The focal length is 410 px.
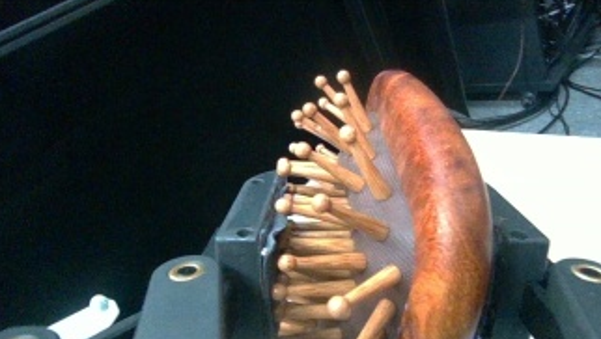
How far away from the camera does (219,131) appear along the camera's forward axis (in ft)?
3.989

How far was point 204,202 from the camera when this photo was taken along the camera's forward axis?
4.023ft

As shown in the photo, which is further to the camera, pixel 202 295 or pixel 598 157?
pixel 598 157

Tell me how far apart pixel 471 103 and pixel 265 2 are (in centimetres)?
98.3

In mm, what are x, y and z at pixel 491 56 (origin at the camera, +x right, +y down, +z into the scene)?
(711, -419, 1477)

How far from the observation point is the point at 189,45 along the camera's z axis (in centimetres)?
111.6

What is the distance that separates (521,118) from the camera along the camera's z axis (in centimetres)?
149.4

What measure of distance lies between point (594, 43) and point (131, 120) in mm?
1847

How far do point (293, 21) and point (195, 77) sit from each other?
0.383m

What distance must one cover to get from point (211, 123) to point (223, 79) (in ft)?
0.437

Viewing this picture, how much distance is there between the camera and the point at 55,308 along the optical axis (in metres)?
1.029

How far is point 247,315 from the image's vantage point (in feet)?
0.256

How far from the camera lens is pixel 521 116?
1.499 meters

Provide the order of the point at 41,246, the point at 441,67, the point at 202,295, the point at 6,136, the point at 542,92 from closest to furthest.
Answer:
the point at 202,295 < the point at 6,136 < the point at 41,246 < the point at 441,67 < the point at 542,92

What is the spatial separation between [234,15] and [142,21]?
25.8 cm

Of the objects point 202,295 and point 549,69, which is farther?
point 549,69

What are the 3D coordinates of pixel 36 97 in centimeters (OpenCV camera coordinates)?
(-58.1, -15.8, 92.8)

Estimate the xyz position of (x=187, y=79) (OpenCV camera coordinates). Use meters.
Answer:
(-0.306, -0.246, 1.132)

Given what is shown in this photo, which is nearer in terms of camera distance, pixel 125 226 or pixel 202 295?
pixel 202 295

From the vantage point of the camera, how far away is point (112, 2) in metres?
0.980

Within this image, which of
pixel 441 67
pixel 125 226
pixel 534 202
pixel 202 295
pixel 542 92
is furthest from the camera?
pixel 542 92

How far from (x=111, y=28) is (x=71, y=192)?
40.5 cm

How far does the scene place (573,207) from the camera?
34.8cm
